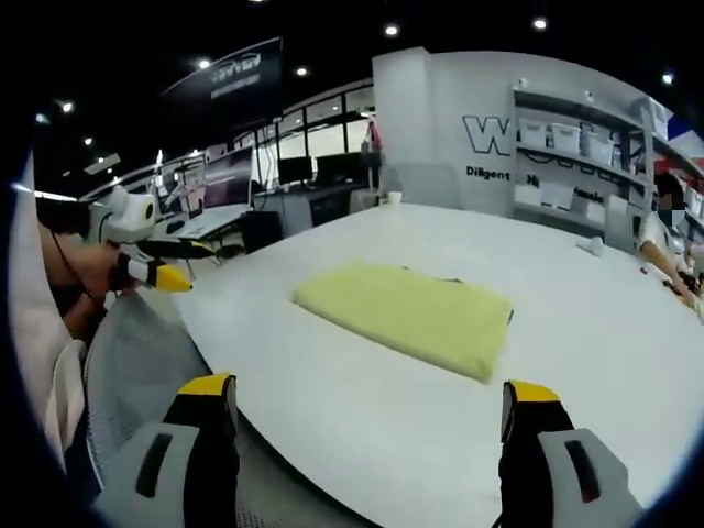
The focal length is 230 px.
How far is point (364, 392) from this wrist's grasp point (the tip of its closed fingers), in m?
0.15

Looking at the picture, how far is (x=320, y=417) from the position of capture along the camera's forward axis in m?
0.22

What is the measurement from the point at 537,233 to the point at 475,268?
0.54m

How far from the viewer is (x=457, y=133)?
2203 mm

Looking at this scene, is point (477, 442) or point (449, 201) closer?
point (477, 442)

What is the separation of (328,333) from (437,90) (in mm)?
3018

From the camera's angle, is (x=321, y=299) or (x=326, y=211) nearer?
(x=321, y=299)

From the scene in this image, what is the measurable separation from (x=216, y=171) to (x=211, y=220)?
26.5 cm

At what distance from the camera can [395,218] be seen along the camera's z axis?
977mm

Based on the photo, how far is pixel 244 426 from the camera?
207 millimetres

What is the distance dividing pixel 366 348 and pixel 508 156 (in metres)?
2.70

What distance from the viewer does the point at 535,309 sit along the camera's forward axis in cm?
35.7

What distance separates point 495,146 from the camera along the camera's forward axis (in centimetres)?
202.2

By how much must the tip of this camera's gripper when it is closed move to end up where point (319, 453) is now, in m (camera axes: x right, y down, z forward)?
(-0.058, 0.126, 0.055)

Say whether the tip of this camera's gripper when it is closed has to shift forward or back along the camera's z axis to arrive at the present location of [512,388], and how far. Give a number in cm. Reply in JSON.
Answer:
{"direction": "back", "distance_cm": 4.9}

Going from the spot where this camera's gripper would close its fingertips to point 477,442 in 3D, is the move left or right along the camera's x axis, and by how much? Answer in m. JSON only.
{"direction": "right", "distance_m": 0.105}

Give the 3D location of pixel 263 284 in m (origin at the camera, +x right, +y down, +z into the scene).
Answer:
(-0.239, 0.021, 0.512)

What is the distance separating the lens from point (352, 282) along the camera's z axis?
493mm

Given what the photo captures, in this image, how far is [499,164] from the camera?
6.825 ft

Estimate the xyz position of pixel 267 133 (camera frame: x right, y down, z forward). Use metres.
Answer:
(-2.354, -3.429, 4.509)

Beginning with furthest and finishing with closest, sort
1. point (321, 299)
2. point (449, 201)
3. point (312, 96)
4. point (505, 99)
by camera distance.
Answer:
point (312, 96)
point (505, 99)
point (449, 201)
point (321, 299)

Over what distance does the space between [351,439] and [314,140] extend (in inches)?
188.26

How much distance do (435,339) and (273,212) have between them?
267.4cm

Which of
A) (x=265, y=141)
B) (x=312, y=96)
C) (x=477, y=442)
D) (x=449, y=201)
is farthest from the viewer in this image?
(x=265, y=141)

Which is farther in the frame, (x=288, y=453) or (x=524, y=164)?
(x=524, y=164)

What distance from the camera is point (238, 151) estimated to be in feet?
2.27

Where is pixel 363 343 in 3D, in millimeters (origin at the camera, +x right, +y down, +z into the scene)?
(-3, 99, 330)
